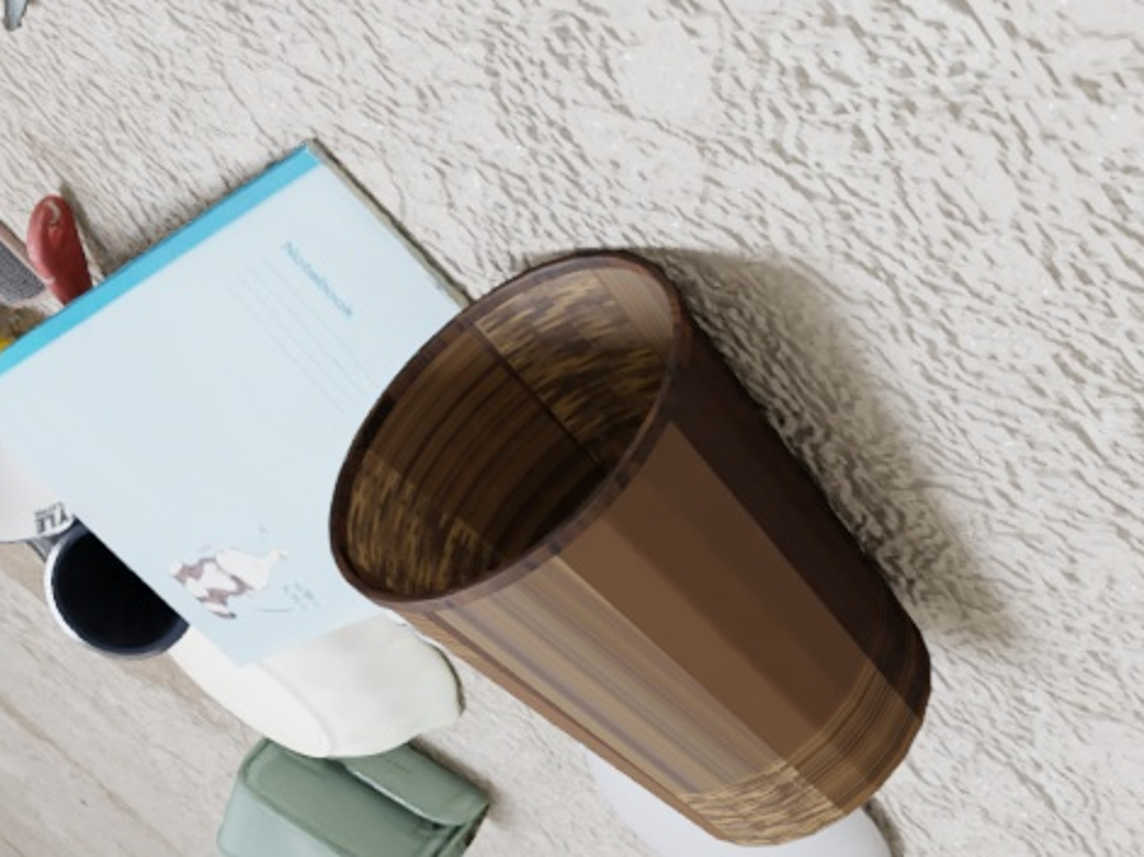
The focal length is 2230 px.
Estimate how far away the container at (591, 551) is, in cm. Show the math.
Opposite edges: (408, 361), (925, 718)
True size ≈ 20.0 cm
Size in pixels = √((925 − 408)² + (718 − 361)²) = 628 px
Distance = focal length × true size ÷ size in pixels = 2230 × 20.0 ÷ 628 = 71.0 cm
